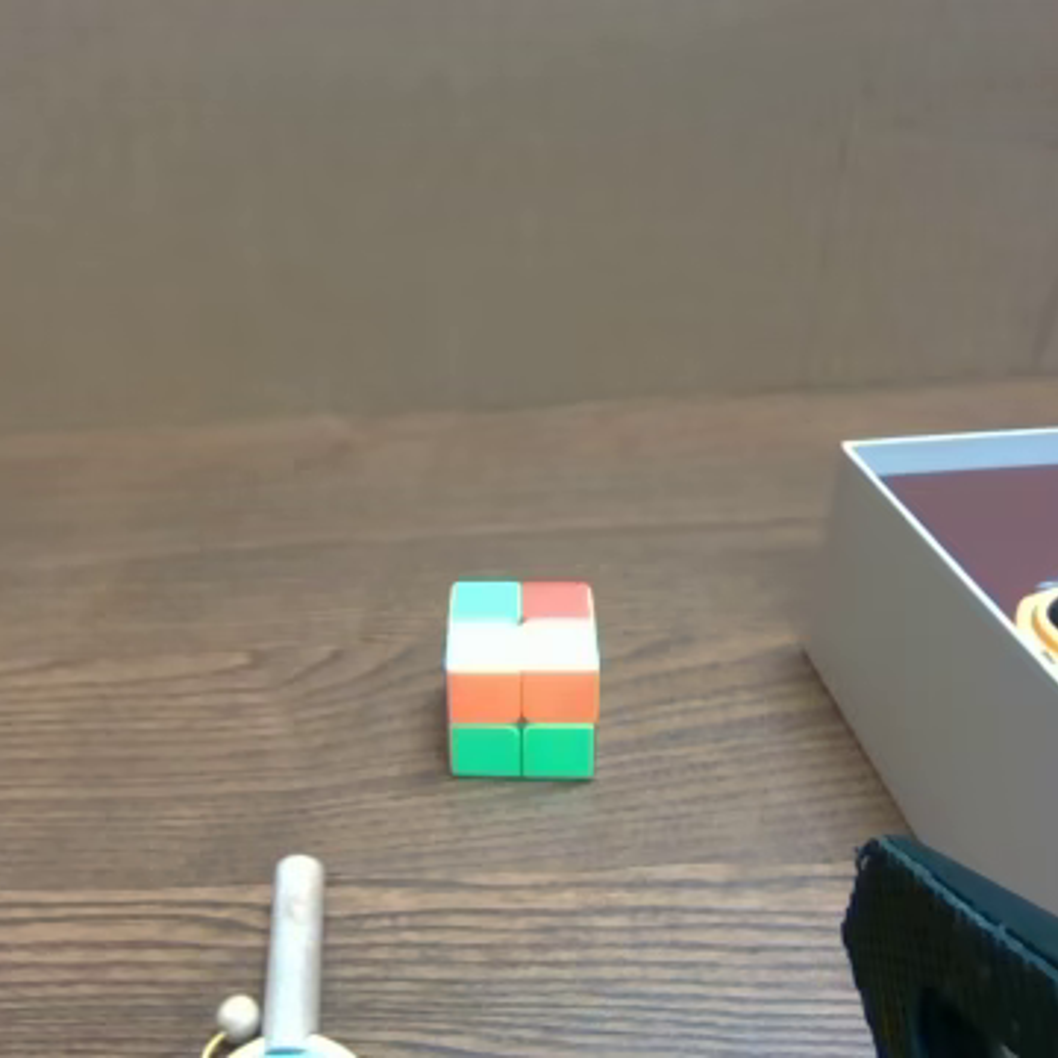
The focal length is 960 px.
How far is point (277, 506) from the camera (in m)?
0.513
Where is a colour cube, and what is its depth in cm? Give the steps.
Position in the image: (521, 627)
Endpoints: (523, 583), (523, 777)
Size in the image = 777 − 583 = 194 px
True size ≈ 6.7 cm
Distance from the camera = focal length × true size ÷ size in the image = 960 × 6.7 ÷ 194 = 33.2 cm
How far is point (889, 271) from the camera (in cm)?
55.8
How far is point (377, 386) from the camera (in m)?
0.598
